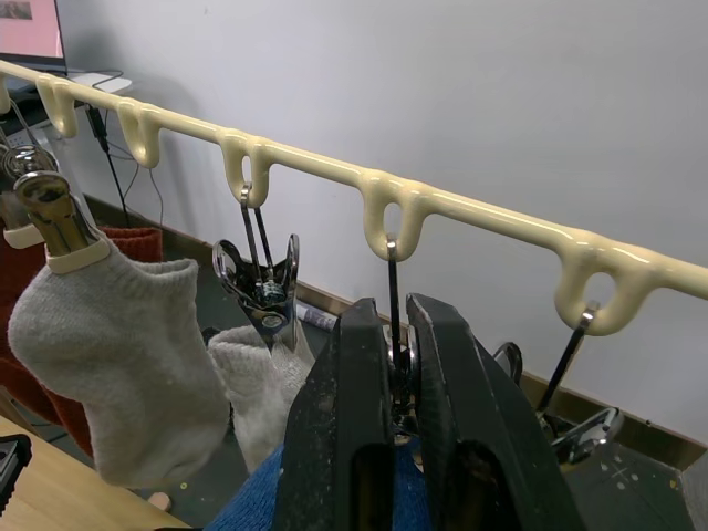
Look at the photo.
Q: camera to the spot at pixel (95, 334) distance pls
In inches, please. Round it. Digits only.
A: 8
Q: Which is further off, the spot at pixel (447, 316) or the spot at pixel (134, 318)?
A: spot at pixel (134, 318)
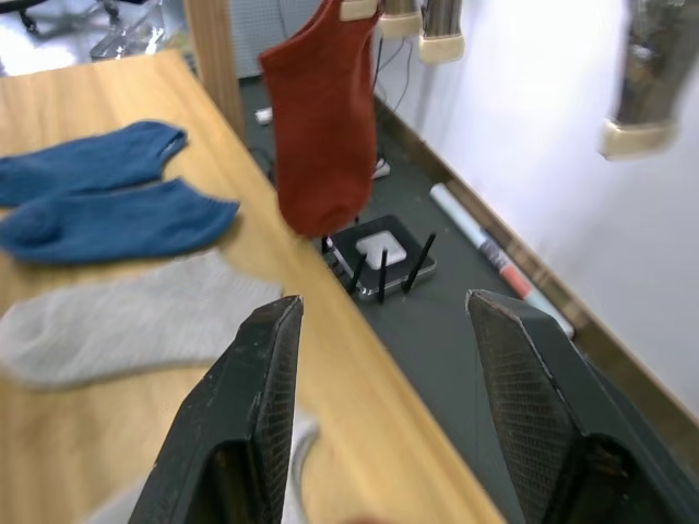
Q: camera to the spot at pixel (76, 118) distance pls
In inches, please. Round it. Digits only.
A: 18
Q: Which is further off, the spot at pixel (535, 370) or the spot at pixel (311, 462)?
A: spot at pixel (311, 462)
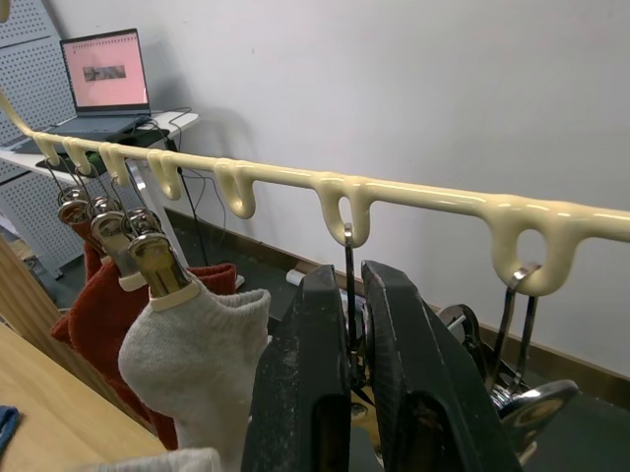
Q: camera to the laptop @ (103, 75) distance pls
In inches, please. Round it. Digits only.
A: 43
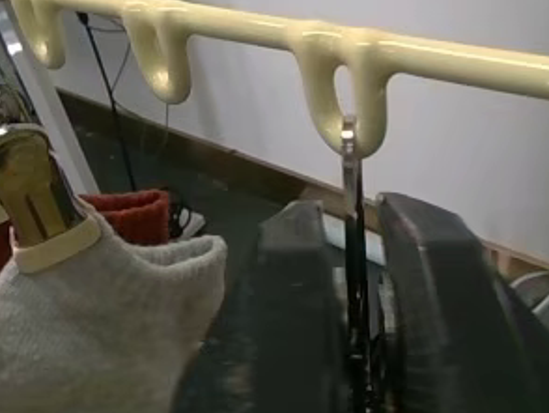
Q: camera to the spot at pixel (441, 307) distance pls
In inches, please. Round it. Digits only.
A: 3
